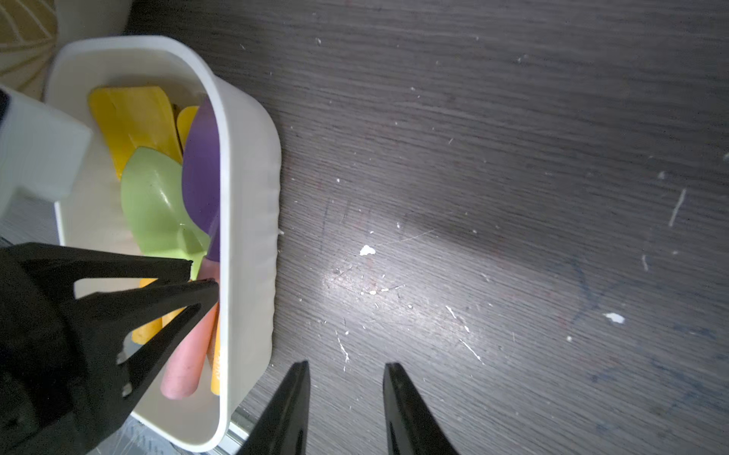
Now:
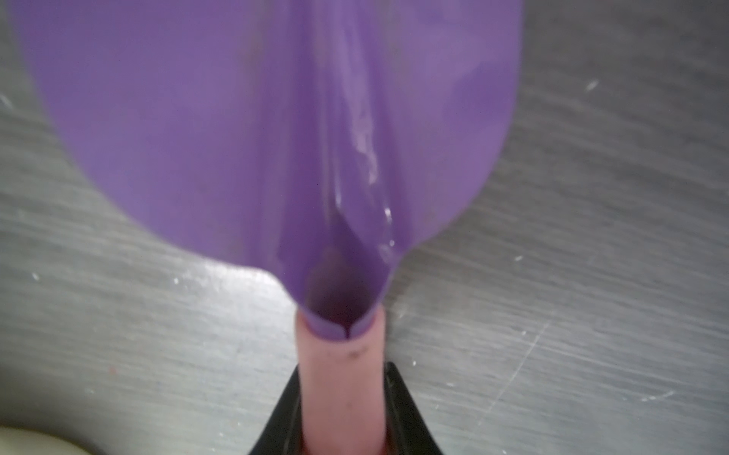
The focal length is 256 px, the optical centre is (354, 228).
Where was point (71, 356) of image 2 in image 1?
out of view
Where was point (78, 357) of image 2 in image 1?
out of view
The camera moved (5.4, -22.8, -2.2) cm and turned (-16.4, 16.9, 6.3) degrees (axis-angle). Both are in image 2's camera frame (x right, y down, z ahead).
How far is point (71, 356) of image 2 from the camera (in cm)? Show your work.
Same point in image 1: out of view, so can't triangulate
Estimated depth: about 11.8 cm
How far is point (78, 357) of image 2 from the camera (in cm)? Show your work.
Same point in image 1: out of view, so can't triangulate
Estimated depth: about 11.8 cm
